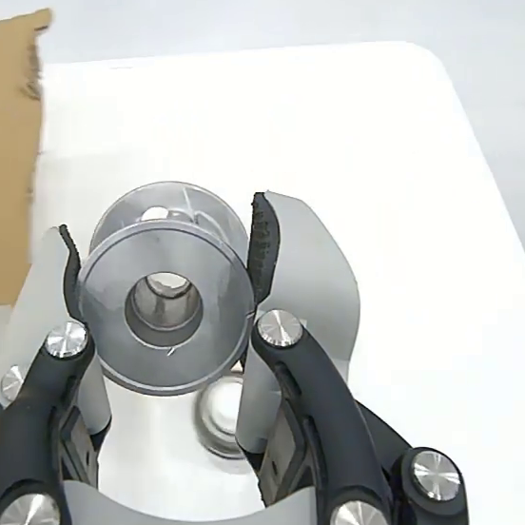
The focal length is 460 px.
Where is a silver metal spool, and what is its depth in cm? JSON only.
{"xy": [165, 286], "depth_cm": 12.0}
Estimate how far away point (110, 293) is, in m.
0.108
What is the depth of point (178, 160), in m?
0.449
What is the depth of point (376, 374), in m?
0.322
